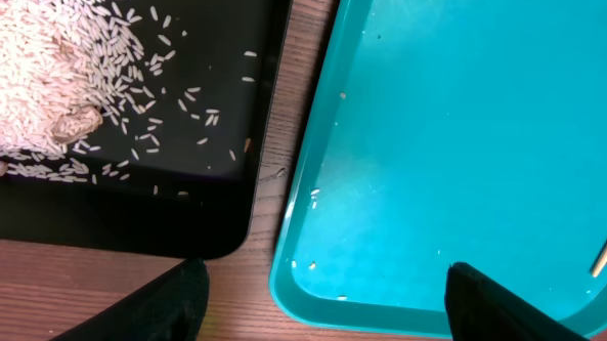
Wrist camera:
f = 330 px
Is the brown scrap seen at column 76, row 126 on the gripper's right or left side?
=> left
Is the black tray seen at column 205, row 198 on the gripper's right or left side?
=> left
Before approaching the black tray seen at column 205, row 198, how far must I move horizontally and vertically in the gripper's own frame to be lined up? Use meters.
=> 0.076 left, 0.042 down
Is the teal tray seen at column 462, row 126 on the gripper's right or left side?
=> right
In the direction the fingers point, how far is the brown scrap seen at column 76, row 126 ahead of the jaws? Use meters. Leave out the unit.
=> 0.095
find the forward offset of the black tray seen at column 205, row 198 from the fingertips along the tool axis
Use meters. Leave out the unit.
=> 0.104
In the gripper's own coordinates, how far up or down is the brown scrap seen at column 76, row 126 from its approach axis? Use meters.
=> 0.010 up
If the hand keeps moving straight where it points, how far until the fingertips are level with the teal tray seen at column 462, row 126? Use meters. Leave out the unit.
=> 0.120
